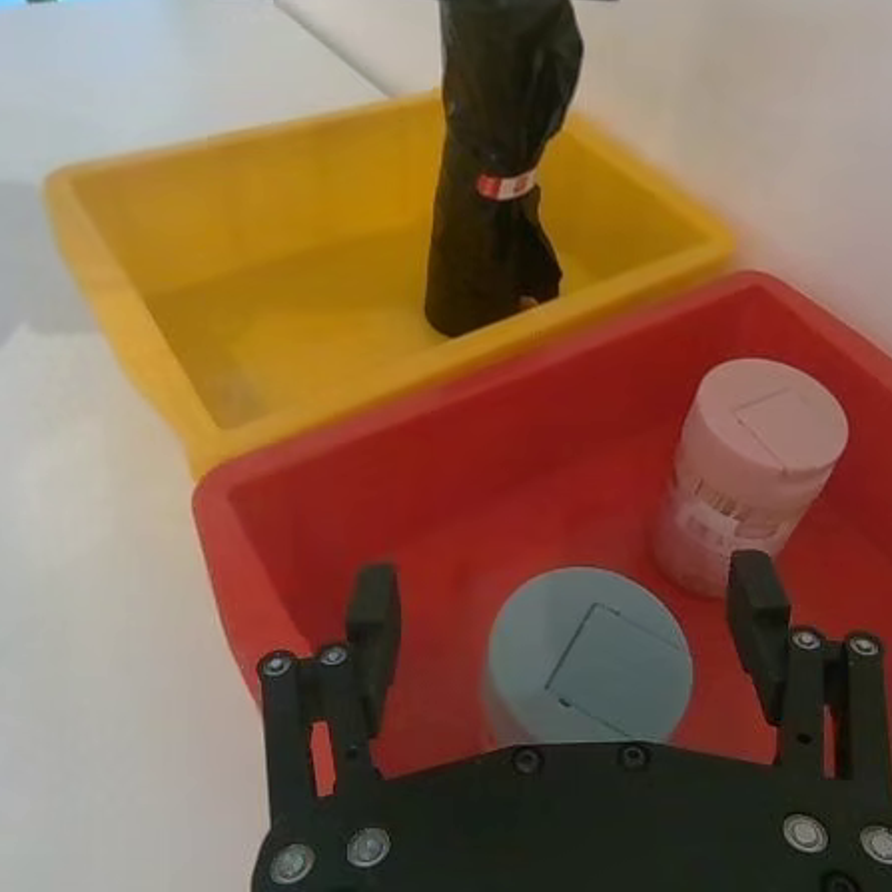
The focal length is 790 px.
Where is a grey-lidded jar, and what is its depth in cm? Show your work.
Position in the image: (589, 667)
Opposite edges: (487, 656), (690, 653)
Apparent size = √((690 − 487)² + (656 − 653)²) = 203 px
True size ≈ 5.0 cm
Depth = focal length × true size ÷ apparent size = 790 × 5.0 ÷ 203 = 19.5 cm
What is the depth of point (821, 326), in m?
0.310
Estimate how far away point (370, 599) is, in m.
0.160
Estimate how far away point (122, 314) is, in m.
0.276
